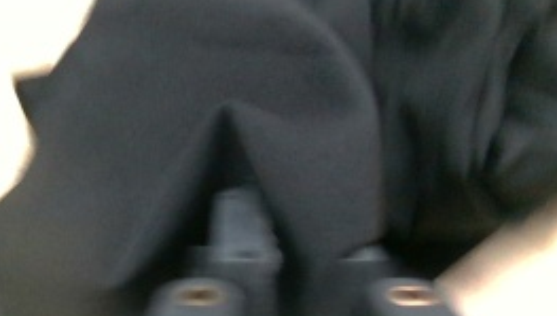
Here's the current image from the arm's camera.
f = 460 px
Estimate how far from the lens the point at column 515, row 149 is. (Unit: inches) 6.0 inches
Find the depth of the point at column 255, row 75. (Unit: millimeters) 115 millimeters
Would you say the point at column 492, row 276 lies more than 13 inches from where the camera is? No
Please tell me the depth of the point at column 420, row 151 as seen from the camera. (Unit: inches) 6.4 inches
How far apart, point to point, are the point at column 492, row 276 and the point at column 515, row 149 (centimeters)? 4.1 centimeters
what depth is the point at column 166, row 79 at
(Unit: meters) 0.120 meters
